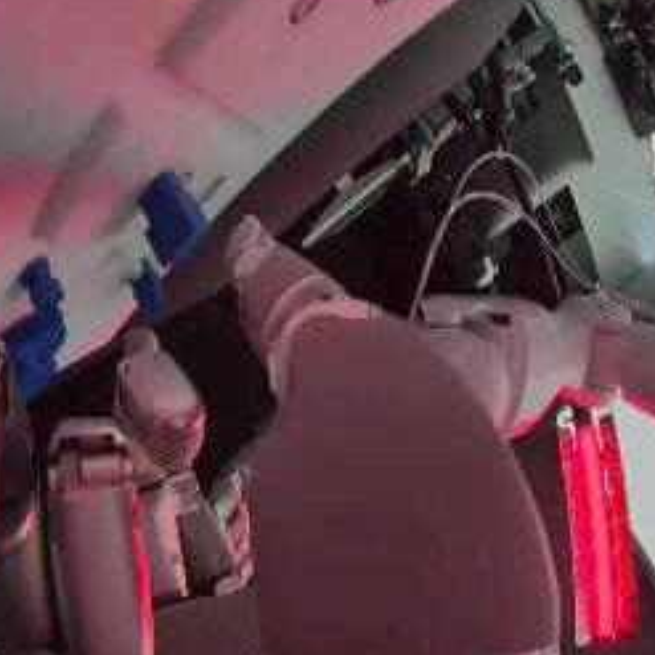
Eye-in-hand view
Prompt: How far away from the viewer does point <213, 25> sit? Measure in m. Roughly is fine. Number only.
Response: 0.09

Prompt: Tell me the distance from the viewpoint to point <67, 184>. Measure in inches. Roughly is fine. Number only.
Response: 4

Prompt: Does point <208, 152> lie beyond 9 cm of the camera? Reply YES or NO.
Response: YES

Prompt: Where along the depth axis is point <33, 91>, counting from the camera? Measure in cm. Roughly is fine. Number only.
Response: 6

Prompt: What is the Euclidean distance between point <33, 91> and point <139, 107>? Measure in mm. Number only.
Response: 39

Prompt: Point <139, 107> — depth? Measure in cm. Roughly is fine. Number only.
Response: 9

